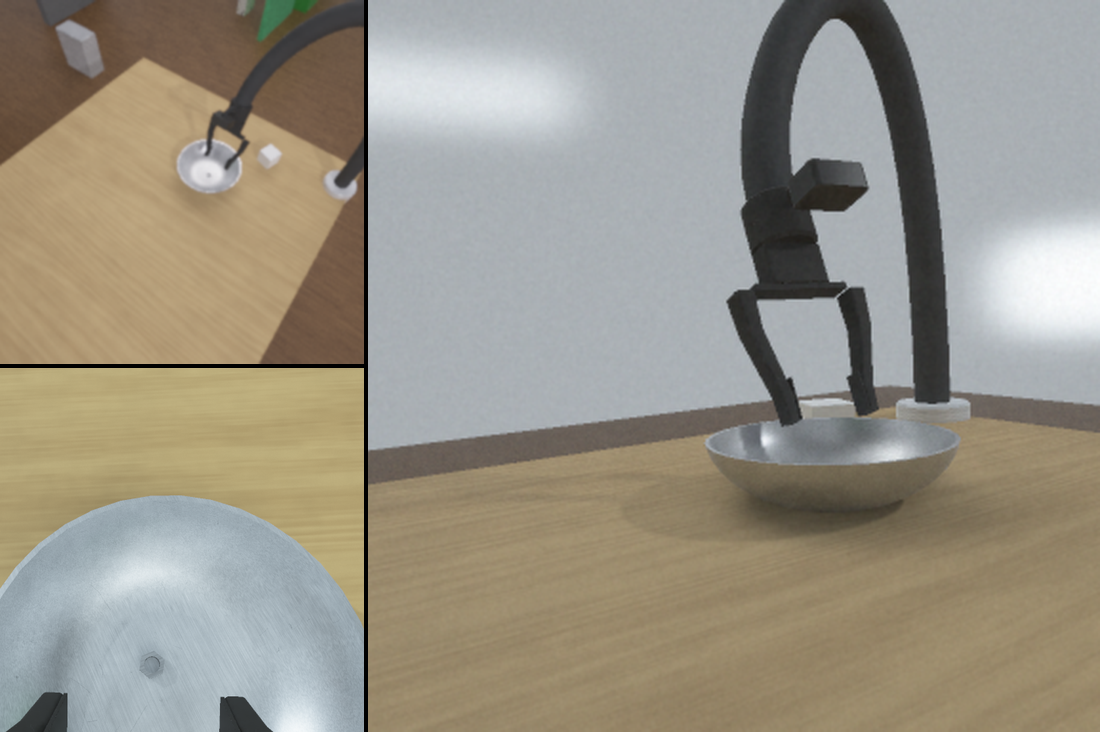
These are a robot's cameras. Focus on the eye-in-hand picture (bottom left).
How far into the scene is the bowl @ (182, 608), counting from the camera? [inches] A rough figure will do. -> Roughly 9 in from the viewpoint.
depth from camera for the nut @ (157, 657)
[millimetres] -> Depth: 199 mm.
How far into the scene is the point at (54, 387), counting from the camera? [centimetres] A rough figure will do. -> Somewhere near 27 cm.
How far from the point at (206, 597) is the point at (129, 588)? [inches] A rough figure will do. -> I'd say 2 in.
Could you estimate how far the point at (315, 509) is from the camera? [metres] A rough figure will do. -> About 0.25 m from the camera.
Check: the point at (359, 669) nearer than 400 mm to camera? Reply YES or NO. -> YES
